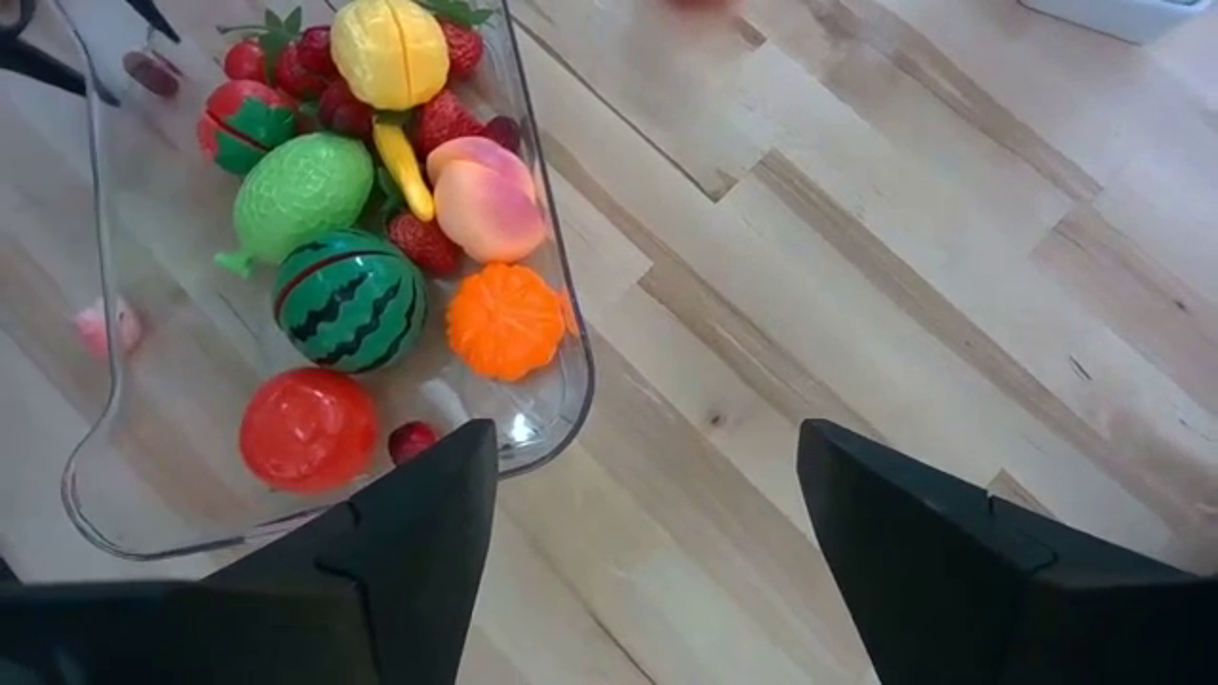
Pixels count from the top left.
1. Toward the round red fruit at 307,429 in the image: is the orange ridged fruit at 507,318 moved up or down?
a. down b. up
a. down
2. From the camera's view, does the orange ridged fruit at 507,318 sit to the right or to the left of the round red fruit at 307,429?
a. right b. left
a. right
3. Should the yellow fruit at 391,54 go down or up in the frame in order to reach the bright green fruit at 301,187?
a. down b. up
a. down
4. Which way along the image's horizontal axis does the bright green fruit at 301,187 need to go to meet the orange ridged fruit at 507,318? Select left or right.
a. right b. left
a. right
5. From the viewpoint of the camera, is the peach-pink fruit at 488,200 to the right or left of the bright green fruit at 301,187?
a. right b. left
a. right
